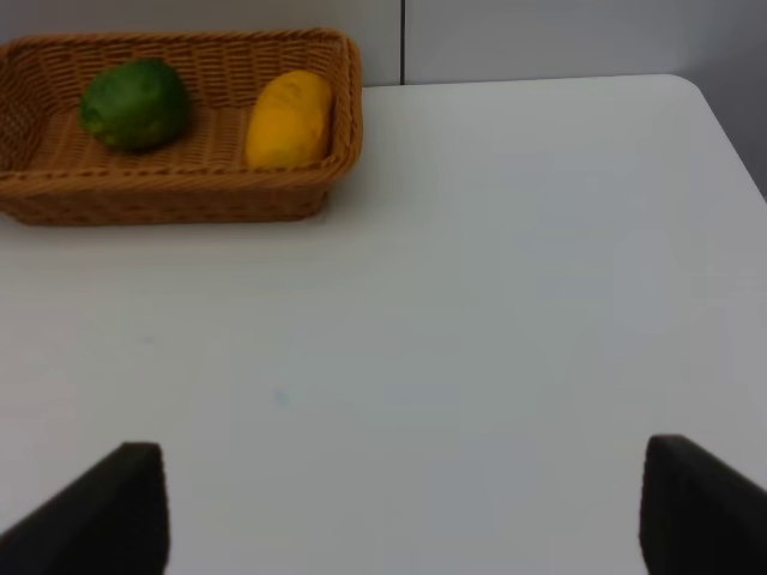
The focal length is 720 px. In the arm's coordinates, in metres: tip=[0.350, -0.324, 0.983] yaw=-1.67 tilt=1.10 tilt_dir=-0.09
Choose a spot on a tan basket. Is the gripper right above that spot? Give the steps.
Tan basket: pixel (60, 179)
Spot straight below the gripper: below the picture
Gap right in the picture: about -0.218 m
Gap up in the picture: about 0.312 m
Picture right, in the arm's axes = (cos(yaw), sin(yaw)) = (cos(-1.67), sin(-1.67)) = (-0.099, -0.995)
Picture up, in the arm's axes = (-sin(yaw), cos(yaw)) = (0.995, -0.099)
Move = gap right * picture right + gap up * picture up = -0.218 * (-0.099, -0.995) + 0.312 * (0.995, -0.099) = (0.332, 0.186) m
New position = tip + move = (0.350, -0.324) + (0.332, 0.186) = (0.682, -0.138) m
Length of the move = sqrt(0.332^2 + 0.186^2) = 0.381 m
Lined up (within 0.02 m)? 0.381 >= 0.02, so no
